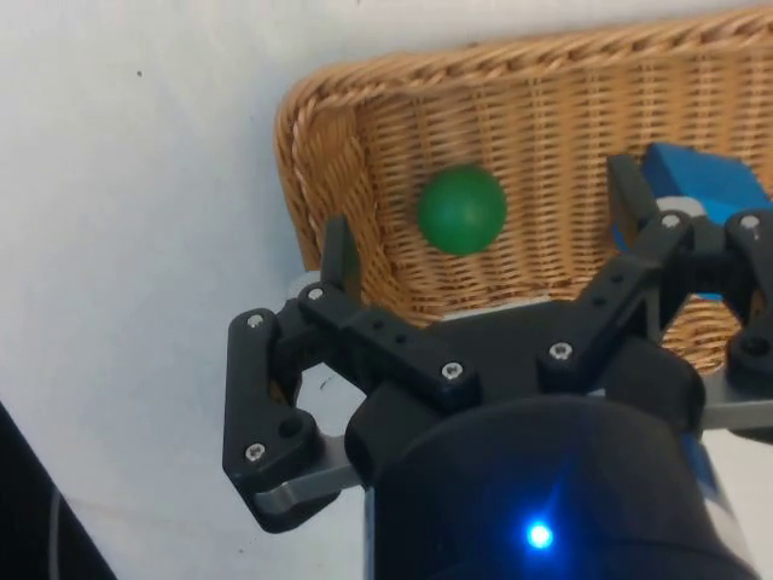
**Quick check: width of the green ball? Answer in centimeters. Just the number.**
4.4

**Calculate the distance from the blue cube located at (705, 181) to the green ball located at (463, 209). Answer in centimeters. Just the number.**
10.9

**How far is the wicker basket from where the picture was taken? Answer in centimeters. Just the number.**
35.0

